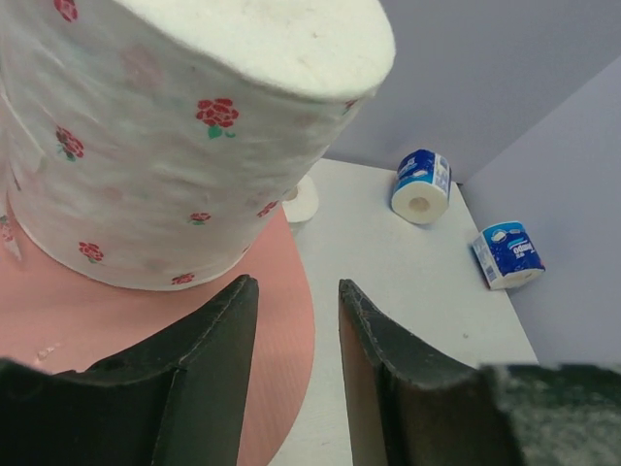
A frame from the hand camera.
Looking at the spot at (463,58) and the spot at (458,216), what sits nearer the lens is the spot at (463,58).
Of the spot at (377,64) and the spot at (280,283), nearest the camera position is the spot at (377,64).
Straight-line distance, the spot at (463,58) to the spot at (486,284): 453 mm.
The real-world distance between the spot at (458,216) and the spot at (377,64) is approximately 919 mm.
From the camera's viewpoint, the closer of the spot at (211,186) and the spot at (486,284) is the spot at (211,186).
